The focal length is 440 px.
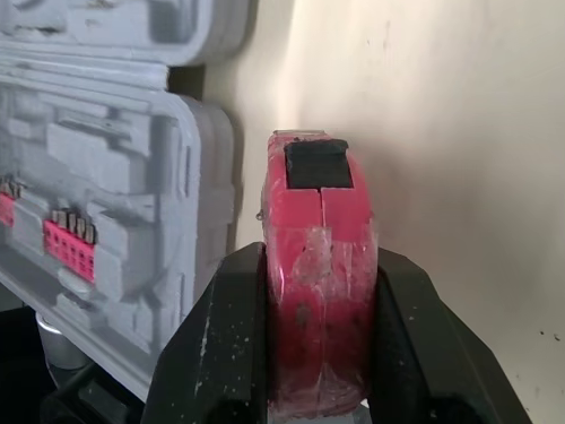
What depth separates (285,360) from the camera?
0.073m

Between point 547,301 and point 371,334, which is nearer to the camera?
point 371,334

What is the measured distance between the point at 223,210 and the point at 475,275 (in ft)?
0.258

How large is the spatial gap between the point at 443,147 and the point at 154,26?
100mm

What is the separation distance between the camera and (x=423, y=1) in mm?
105

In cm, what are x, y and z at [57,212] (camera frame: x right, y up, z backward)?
(-10.4, 0.0, -20.1)

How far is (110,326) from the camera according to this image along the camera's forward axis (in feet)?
0.623

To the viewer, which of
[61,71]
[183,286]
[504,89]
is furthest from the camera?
[61,71]

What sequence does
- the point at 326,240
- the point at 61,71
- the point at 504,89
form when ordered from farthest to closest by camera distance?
the point at 61,71 > the point at 504,89 > the point at 326,240

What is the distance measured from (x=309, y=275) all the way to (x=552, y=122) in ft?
0.207

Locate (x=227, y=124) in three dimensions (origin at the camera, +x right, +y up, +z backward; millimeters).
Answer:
(-17, 27, -140)

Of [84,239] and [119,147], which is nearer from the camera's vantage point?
[119,147]

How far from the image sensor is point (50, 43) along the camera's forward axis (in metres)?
0.180

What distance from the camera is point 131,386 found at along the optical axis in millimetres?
165

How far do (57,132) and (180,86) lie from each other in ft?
0.219

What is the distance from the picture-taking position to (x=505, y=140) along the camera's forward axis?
0.098m

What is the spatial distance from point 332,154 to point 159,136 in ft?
0.288

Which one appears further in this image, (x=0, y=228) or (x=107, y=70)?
(x=0, y=228)

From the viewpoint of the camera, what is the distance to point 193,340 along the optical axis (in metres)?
0.064

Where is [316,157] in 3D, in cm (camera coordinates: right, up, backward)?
(0.7, 1.0, -8.5)

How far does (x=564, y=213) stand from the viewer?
0.309 feet

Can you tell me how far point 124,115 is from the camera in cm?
15.9
